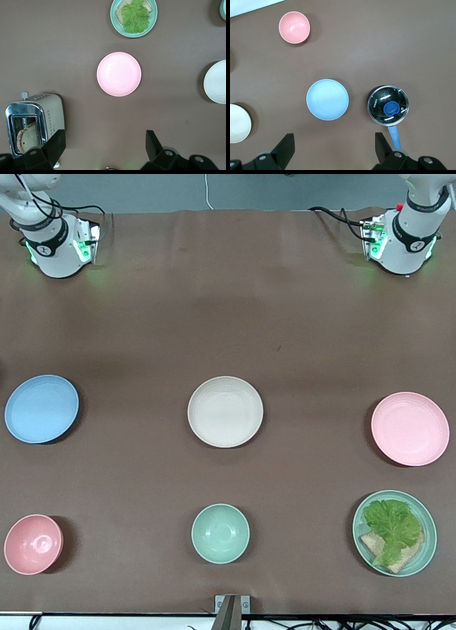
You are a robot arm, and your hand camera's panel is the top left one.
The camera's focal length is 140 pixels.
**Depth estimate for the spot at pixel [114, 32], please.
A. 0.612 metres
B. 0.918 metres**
A. 0.612 metres

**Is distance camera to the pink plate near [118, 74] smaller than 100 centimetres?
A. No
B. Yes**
B. Yes

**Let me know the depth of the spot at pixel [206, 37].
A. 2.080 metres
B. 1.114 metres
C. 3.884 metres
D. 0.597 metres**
D. 0.597 metres

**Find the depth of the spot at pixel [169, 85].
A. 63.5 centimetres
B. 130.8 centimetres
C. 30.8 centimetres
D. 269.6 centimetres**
A. 63.5 centimetres

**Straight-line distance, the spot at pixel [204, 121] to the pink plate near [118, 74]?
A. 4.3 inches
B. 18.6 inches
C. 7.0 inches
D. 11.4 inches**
B. 18.6 inches

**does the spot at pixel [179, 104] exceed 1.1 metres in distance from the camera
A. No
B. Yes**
A. No

